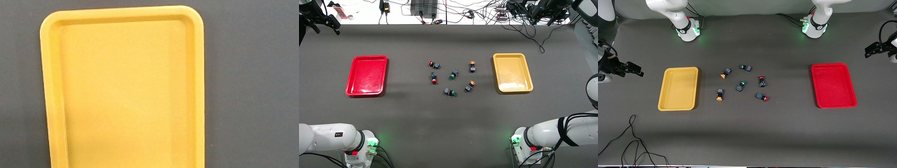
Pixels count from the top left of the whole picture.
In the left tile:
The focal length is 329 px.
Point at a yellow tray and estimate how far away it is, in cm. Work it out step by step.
Pixel: (122, 104)
Edges: (46, 108), (204, 101)
Size in the image = sqrt((204 - 46)**2 + (108 - 101)**2) = 158 px
True size ~ 26.7 cm
Distance from the camera = focal length * true size / size in the image = 329 * 26.7 / 158 = 55.6 cm
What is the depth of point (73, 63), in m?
0.571
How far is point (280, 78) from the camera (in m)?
0.559
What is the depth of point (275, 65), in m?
0.556
